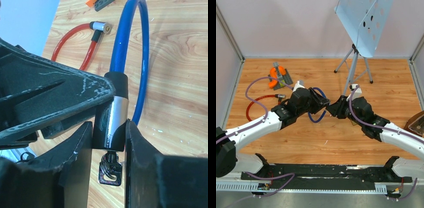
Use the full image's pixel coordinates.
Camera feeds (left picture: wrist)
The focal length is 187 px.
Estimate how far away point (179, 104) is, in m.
0.30
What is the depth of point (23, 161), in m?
0.54
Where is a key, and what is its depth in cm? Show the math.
Position in the image: (110, 171)
Endpoints: (109, 184), (112, 150)
Span in pixels = sqrt((112 - 109)^2 + (184 - 150)^2) = 34 px
Physical span ≈ 2.3 cm
Distance = focal length * physical span / span in pixels = 187 * 2.3 / 34 = 12.6 cm
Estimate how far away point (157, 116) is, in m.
0.32
